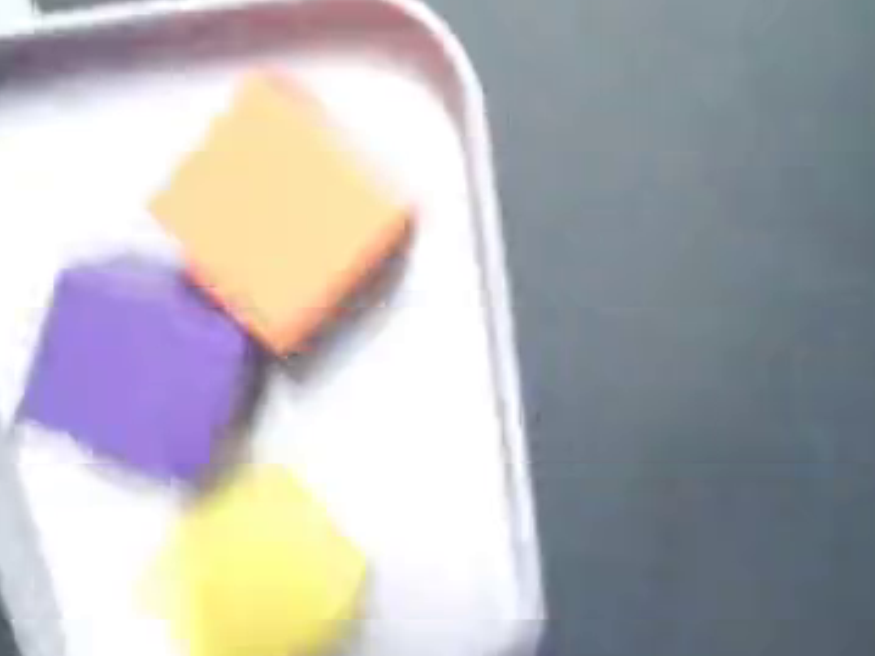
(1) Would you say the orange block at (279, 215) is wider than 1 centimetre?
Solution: yep
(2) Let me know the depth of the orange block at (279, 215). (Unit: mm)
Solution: Its depth is about 116 millimetres.
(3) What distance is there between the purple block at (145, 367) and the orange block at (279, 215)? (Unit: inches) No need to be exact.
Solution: roughly 1 inch
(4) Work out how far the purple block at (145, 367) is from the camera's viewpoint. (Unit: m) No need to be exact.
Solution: Its depth is about 0.12 metres.
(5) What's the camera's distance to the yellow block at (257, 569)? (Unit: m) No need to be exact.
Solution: Approximately 0.14 metres.
